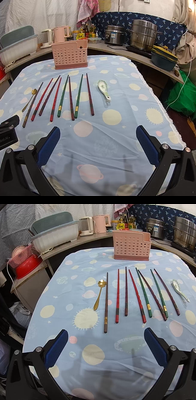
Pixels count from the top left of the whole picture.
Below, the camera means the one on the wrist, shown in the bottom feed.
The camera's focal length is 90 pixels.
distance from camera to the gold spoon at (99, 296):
0.280 meters
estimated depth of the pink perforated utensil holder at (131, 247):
0.356 meters
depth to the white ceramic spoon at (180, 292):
0.226 meters
